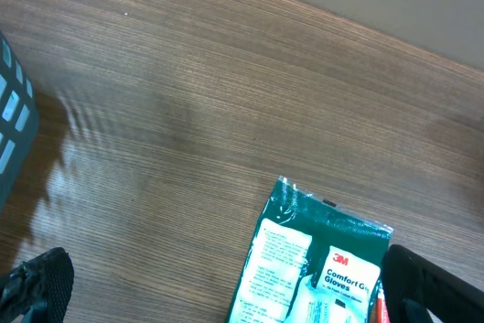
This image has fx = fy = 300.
<question>How distant is the green package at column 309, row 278 from the gripper fingertips? Answer in centimetres.</question>
<answer>21.7</answer>
